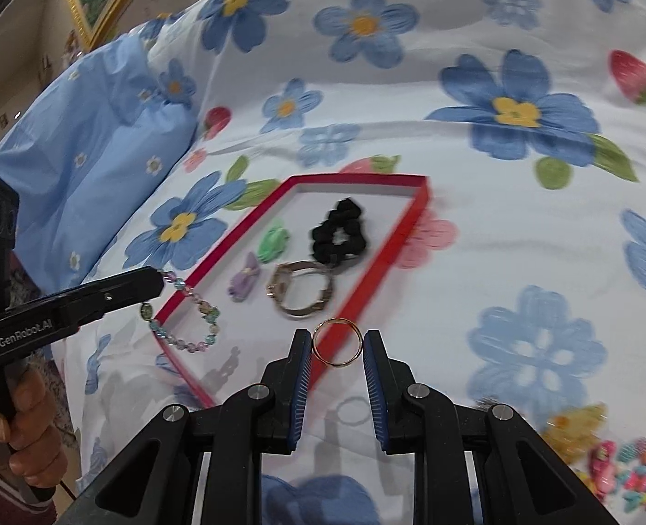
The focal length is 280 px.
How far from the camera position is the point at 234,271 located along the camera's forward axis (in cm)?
33.0

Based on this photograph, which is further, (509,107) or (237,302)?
(509,107)

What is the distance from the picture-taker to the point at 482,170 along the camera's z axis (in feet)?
0.906

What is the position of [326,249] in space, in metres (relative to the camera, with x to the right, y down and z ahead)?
(0.003, -0.012, 0.266)

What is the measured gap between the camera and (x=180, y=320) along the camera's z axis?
0.307 metres

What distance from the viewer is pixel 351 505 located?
0.111 meters

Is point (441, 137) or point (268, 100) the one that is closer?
point (441, 137)

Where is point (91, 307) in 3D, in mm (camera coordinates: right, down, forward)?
(-122, 23, 112)

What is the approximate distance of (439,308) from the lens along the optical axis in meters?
0.201

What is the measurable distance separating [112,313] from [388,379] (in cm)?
44.8

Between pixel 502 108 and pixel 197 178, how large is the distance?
23.78 inches

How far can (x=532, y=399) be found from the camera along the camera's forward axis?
12.9 centimetres

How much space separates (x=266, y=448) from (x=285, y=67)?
611mm

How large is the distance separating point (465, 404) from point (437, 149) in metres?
0.305

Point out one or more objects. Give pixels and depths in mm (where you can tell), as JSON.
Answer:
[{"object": "watch", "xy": [301, 291], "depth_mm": 267}, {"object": "blue pillow", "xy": [99, 133]}, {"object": "purple clip", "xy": [245, 281], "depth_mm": 290}, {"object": "beaded bracelet", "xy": [191, 318]}, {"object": "red-rimmed tray", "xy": [376, 265], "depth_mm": 222}, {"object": "thin gold ring", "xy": [337, 343]}]

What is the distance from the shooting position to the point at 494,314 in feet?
0.585

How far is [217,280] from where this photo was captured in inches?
12.97

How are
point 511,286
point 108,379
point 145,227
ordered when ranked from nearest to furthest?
point 511,286 → point 108,379 → point 145,227
